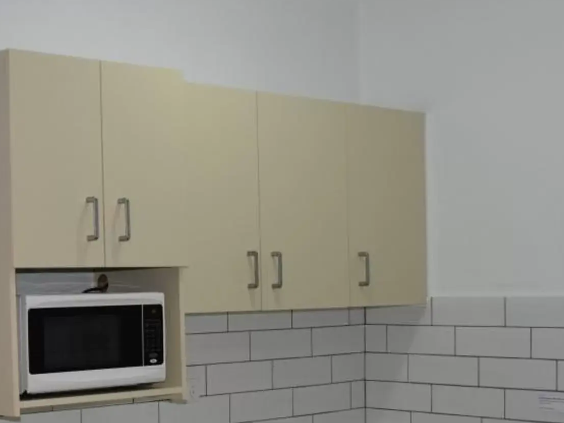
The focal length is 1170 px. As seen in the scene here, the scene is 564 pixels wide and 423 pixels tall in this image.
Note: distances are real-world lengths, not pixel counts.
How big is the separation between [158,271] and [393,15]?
1.67 m

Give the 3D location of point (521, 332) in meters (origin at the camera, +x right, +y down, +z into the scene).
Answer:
(0.83, 0.42, 4.12)

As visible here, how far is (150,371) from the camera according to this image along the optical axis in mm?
3255

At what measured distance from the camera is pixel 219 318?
4004 millimetres

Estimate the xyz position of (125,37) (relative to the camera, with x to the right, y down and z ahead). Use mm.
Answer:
(-510, -563, 3816)

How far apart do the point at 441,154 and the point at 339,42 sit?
59 cm

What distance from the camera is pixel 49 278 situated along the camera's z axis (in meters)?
3.44

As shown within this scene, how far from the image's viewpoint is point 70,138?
10.1 ft

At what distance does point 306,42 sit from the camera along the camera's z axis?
4428mm

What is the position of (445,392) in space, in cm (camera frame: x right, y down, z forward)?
(60, 67, 432)

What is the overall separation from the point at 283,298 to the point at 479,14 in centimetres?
132

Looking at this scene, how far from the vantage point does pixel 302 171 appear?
12.6 ft

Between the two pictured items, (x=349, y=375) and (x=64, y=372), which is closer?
(x=64, y=372)

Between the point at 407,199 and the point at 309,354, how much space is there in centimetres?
67

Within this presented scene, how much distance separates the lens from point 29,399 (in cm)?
300

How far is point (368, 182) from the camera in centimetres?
413

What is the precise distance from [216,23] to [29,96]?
1.23 m

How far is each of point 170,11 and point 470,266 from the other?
1407 millimetres

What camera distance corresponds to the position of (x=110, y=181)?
10.5 ft

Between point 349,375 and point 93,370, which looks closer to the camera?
point 93,370
